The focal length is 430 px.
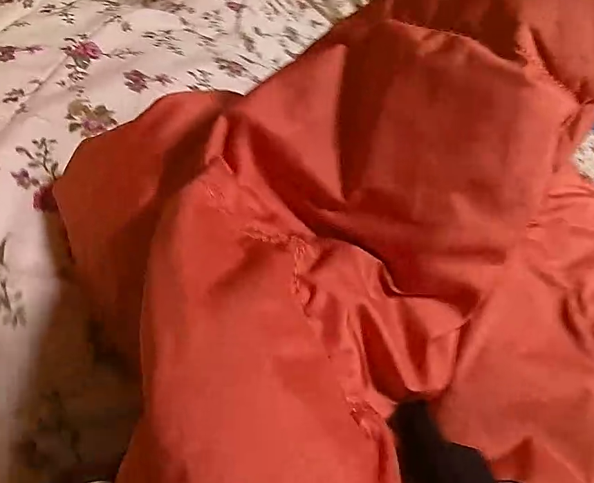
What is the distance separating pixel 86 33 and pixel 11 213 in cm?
16.7

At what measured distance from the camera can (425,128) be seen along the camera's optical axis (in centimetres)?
10.2

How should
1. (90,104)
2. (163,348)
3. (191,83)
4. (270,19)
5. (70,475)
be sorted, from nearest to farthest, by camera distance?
(163,348) < (70,475) < (90,104) < (191,83) < (270,19)

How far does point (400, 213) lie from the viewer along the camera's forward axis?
0.105 meters

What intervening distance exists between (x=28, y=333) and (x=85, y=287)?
0.084ft

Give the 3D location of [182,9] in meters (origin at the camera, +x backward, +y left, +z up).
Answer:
(-0.412, 0.123, 0.259)

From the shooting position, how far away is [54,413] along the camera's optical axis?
0.107 meters

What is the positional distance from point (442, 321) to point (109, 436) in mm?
103

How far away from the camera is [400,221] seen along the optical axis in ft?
0.345

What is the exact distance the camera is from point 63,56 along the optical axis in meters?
0.215

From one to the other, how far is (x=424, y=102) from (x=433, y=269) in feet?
0.141

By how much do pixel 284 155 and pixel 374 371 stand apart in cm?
5.8

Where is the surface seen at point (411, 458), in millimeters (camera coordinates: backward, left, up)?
(-81, -25, -46)

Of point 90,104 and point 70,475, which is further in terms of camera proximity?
point 90,104

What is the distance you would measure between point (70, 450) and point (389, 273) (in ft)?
0.343

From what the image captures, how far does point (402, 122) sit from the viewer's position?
104mm

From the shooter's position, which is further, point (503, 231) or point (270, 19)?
point (270, 19)

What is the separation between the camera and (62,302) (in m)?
0.130

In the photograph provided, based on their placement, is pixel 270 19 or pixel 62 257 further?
pixel 270 19

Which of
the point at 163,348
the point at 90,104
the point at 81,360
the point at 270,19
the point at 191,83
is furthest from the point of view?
the point at 270,19

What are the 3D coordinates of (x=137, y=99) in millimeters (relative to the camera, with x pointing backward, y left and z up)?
(-218, 87, 81)

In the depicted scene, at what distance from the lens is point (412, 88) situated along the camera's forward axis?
10.2 cm

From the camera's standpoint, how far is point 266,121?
4.24 inches
